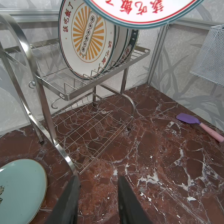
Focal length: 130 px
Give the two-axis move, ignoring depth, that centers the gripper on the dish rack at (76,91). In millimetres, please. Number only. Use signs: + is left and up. +35, +25
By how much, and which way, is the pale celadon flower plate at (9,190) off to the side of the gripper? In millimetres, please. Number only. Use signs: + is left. +276
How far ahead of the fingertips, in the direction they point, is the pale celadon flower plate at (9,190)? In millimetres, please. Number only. 185
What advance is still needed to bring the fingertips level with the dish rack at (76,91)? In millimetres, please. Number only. 133
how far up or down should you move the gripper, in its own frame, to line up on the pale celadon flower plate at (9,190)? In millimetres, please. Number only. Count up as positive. -285
